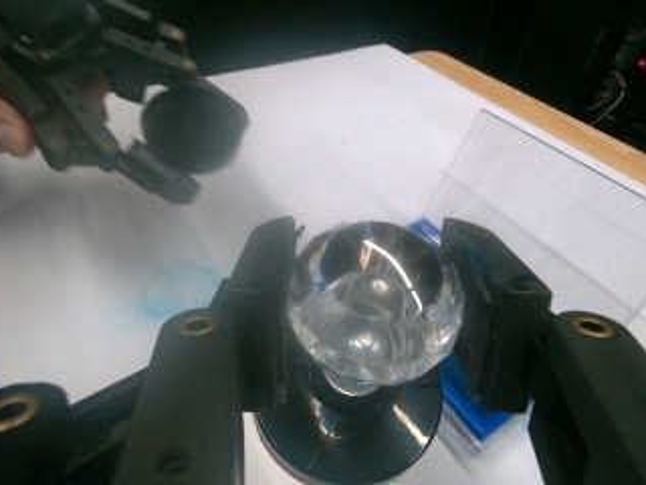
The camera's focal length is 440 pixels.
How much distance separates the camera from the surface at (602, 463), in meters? around 0.051 meters
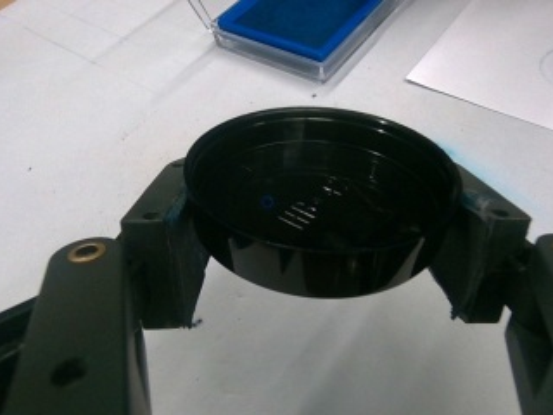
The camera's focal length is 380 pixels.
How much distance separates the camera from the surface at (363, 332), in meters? around 0.138 meters
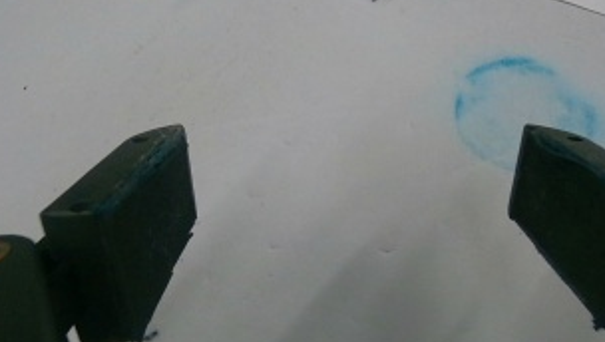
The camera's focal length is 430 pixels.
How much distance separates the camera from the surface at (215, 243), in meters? around 0.147 meters
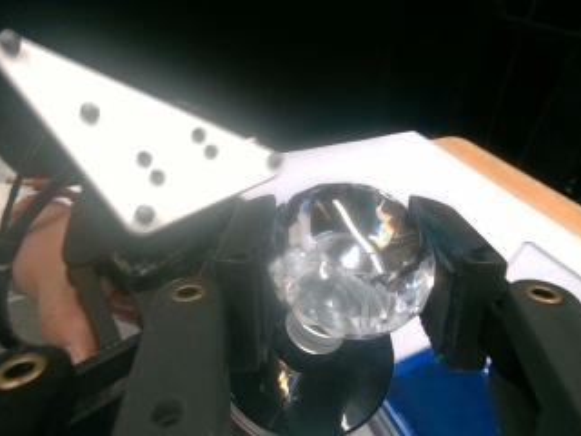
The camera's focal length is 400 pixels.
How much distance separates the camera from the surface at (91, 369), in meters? around 0.064 meters
